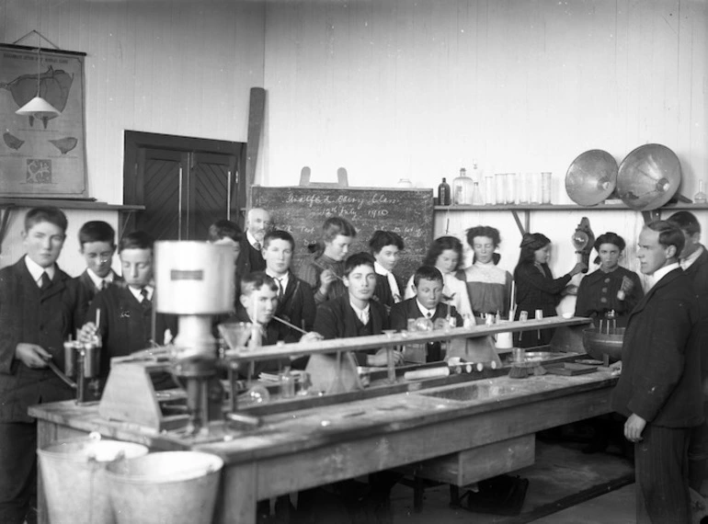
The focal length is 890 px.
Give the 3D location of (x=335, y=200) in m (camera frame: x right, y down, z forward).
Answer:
(-0.18, -0.57, 8.33)

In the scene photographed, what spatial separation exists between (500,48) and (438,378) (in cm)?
439

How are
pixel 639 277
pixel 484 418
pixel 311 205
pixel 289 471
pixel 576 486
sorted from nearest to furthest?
1. pixel 289 471
2. pixel 484 418
3. pixel 576 486
4. pixel 639 277
5. pixel 311 205

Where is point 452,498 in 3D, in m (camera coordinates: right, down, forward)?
(0.56, 1.35, 5.07)

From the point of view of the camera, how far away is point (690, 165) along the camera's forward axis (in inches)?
273

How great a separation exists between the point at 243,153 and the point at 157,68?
1.28 meters

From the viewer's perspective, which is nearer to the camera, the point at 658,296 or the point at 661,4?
the point at 658,296

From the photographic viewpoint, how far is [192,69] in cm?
852

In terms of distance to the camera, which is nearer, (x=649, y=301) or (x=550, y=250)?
(x=649, y=301)

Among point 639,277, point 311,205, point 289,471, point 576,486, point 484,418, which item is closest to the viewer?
point 289,471

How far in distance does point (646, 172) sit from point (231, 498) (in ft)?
16.4

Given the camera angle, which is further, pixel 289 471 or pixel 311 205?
pixel 311 205

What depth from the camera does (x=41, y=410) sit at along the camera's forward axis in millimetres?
3559

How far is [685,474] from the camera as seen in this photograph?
167 inches

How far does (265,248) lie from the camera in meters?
5.36

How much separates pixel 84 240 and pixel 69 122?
320 cm

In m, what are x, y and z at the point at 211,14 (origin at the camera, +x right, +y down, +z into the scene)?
(-1.38, -2.41, 8.67)

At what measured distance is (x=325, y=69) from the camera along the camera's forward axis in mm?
9109

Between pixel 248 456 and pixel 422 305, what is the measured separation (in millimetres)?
2315

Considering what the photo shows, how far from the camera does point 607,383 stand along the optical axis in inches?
190

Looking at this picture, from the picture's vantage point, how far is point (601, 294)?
6816 mm

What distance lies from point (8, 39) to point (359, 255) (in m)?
3.94

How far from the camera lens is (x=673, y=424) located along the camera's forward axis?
4.09 metres
